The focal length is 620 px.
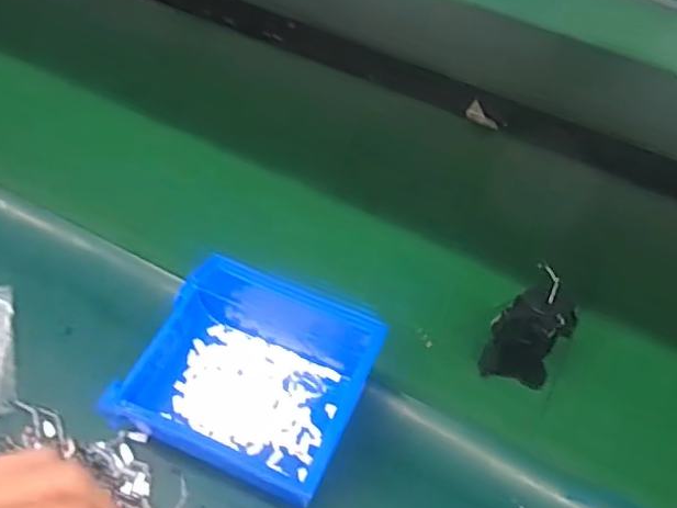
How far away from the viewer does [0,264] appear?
0.46 metres

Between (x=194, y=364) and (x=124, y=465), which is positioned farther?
(x=194, y=364)

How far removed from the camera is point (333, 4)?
2.894 ft

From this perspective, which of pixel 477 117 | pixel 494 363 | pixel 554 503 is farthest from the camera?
pixel 477 117

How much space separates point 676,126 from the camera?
93.3 centimetres

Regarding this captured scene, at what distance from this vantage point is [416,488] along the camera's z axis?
36.5cm

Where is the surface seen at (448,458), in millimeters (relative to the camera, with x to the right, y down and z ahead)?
(66, 123, 371)

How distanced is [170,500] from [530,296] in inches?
10.05

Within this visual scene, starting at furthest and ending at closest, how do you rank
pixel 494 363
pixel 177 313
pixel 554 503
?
pixel 494 363 > pixel 177 313 > pixel 554 503

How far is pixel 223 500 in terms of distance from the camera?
36.8 cm

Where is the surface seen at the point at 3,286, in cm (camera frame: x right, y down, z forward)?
(-23.6, 2.3, 44.3)

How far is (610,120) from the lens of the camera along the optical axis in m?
1.00

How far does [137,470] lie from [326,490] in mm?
114

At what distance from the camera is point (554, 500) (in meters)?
0.36

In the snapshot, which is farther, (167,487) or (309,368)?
(309,368)

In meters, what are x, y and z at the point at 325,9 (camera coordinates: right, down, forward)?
(-0.018, -0.350, 0.893)

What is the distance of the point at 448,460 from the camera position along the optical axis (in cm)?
37.1

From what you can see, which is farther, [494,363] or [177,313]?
[494,363]

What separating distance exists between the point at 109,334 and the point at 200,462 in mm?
118

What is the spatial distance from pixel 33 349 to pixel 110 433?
0.09 metres

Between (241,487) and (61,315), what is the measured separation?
0.18m

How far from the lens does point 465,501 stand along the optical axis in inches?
14.22

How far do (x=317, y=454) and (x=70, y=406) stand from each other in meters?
0.16
